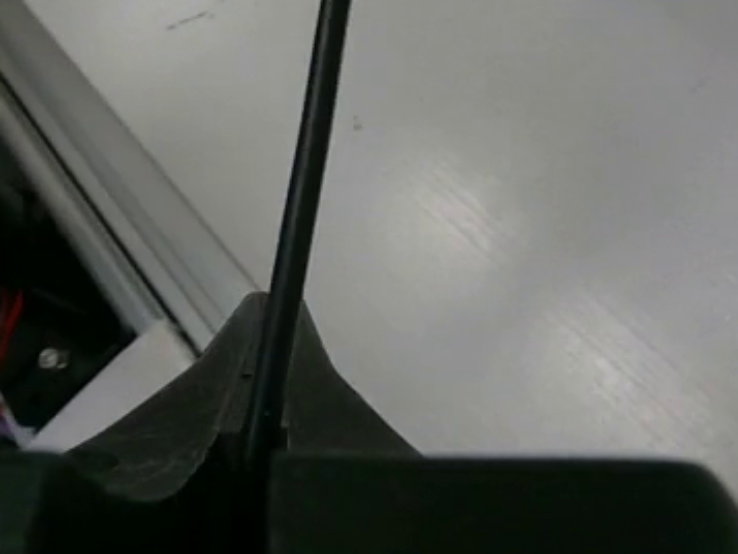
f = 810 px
* **measured depth of the surface at [664, 207]:** 31.3 centimetres
* **additional distance the surface at [135, 176] beyond the surface at [689, 5]:** 7.3 centimetres
* **farther from camera (the surface at [211, 34] vs the surface at [540, 350]):** the surface at [211, 34]
* **the surface at [257, 63] z distance from camera:** 40.1 centimetres
